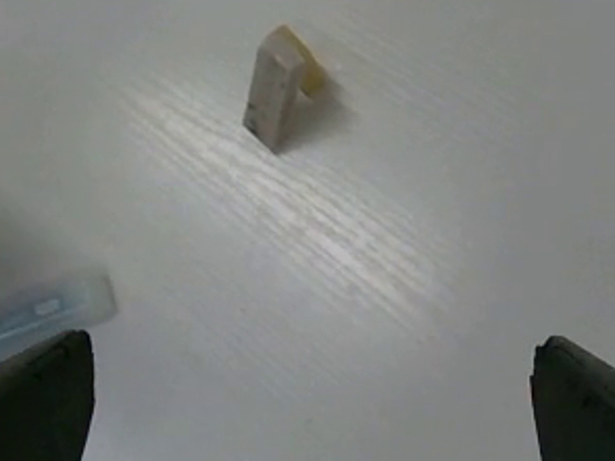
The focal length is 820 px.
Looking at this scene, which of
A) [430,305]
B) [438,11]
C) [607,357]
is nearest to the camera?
[607,357]

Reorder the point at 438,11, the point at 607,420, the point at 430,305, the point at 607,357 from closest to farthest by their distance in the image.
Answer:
the point at 607,420
the point at 607,357
the point at 430,305
the point at 438,11

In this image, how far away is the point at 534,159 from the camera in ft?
1.21

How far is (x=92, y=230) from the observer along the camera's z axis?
41.4 cm

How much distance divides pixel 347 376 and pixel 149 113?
0.17 m

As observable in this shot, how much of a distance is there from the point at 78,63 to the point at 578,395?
0.37 m

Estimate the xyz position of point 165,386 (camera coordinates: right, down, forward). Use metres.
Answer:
(-0.067, 0.074, 0.389)

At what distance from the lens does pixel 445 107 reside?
383 millimetres

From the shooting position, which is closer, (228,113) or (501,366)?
(501,366)

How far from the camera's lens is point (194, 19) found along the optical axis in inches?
16.67

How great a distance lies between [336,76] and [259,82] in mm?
45

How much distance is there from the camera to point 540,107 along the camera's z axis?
37.2 centimetres

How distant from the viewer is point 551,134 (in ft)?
1.21

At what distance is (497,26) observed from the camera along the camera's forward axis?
1.263 ft

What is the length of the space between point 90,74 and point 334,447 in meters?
0.23

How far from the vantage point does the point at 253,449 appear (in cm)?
37.3

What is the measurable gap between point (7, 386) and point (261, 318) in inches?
10.68

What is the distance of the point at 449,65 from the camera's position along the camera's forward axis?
38.6 cm

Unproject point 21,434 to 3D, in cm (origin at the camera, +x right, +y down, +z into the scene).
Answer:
(-4.1, 2.9, 11.8)

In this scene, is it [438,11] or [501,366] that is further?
[438,11]

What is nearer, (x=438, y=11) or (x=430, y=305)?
(x=430, y=305)

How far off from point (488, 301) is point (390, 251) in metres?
0.05

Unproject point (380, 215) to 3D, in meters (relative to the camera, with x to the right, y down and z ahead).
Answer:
(0.034, -0.007, 0.380)
